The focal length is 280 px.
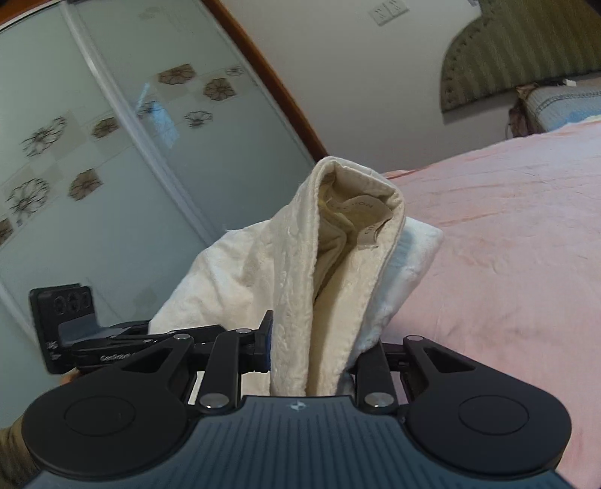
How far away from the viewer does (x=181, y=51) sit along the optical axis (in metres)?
1.06

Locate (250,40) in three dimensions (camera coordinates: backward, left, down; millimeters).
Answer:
(-1244, 280, -1196)

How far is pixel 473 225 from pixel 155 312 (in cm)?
98.0

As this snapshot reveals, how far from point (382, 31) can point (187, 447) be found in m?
1.36

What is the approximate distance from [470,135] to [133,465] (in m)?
1.34

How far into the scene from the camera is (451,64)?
2.675 ft

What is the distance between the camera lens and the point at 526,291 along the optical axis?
0.18 metres

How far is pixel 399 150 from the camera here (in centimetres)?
125.7

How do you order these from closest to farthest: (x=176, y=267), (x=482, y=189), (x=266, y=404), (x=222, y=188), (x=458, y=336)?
(x=266, y=404) → (x=458, y=336) → (x=482, y=189) → (x=176, y=267) → (x=222, y=188)

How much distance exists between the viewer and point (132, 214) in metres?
0.89

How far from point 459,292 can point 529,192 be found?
184 millimetres

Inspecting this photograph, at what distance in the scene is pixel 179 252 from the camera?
99.4 centimetres

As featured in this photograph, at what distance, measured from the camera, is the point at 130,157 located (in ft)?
2.92

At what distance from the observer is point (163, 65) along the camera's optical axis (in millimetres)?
999

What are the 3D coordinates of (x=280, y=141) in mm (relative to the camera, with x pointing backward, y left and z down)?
(-1402, 103, -585)

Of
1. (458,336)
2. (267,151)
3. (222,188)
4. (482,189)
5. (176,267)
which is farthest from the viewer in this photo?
(267,151)

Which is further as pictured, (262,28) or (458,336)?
(262,28)

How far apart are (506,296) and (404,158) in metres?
1.23

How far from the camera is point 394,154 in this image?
1.29 meters

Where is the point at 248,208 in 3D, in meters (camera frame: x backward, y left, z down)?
(-1.237, 0.230, -0.197)

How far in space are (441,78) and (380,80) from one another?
0.29 metres

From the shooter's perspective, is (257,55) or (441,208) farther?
(257,55)

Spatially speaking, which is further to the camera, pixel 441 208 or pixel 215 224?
pixel 215 224
